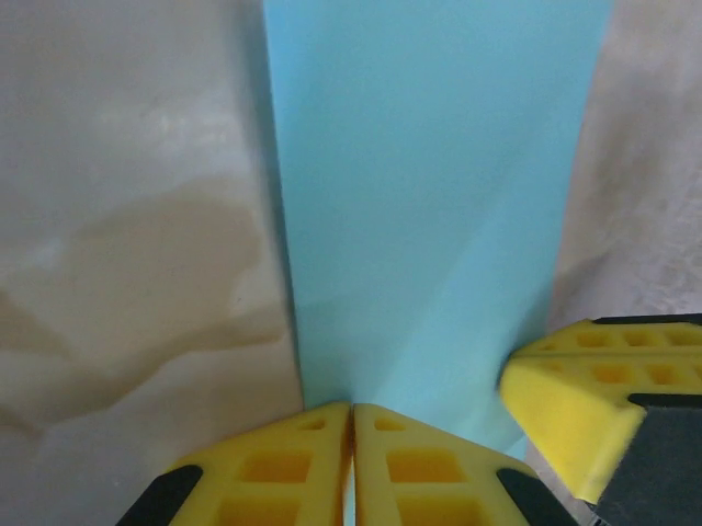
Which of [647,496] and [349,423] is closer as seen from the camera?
[349,423]

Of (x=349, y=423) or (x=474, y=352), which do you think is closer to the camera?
(x=349, y=423)

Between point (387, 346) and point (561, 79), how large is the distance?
7.9 centimetres

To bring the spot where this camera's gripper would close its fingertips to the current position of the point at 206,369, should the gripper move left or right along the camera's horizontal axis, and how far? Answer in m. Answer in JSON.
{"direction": "left", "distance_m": 0.022}

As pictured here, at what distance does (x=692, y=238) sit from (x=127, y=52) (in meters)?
0.326

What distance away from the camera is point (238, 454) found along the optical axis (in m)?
0.069

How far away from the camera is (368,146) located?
0.240ft

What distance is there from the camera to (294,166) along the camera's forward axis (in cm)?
6.5

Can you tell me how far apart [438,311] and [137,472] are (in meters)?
0.069

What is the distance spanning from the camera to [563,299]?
0.506ft

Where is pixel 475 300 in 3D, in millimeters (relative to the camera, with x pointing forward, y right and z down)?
(113, 35, 9)

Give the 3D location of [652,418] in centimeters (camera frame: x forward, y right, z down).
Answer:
(10.2, 7.3, 3.6)

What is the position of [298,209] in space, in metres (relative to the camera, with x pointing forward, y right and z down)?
(0.068, -0.007, -0.009)

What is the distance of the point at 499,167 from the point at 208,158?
0.071 meters

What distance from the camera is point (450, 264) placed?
0.101 m

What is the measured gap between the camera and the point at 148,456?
0.212ft

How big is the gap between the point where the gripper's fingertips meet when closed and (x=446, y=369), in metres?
0.035

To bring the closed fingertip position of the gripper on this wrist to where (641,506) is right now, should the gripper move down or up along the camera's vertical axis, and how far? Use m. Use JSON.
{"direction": "down", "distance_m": 0.028}

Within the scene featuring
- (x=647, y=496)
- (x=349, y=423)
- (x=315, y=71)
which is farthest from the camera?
(x=647, y=496)

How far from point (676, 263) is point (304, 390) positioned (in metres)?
0.274

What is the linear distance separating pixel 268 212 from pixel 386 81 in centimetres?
3.0

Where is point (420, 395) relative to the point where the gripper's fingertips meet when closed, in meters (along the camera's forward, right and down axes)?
(0.017, 0.019, -0.001)

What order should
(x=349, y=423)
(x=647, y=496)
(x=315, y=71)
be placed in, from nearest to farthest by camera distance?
(x=315, y=71) → (x=349, y=423) → (x=647, y=496)

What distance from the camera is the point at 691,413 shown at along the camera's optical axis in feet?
0.323

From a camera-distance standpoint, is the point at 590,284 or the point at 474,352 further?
the point at 590,284

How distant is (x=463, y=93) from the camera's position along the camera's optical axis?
85mm

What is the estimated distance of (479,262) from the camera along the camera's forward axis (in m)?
0.109
